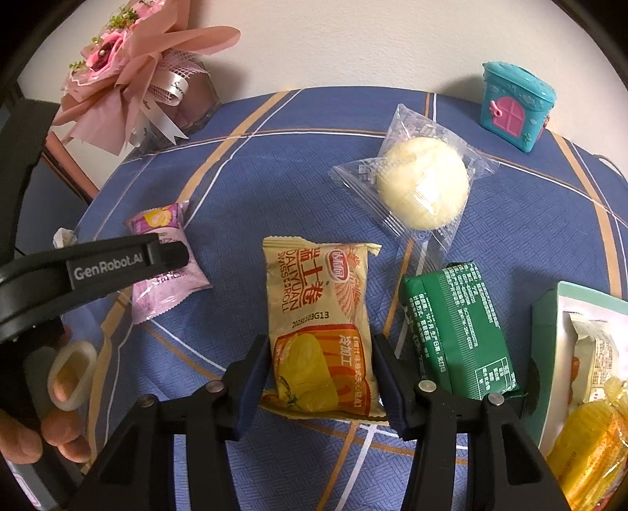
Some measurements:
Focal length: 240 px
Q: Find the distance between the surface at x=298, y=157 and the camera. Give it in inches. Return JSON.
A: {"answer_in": 8}
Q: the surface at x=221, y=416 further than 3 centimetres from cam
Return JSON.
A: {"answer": true}
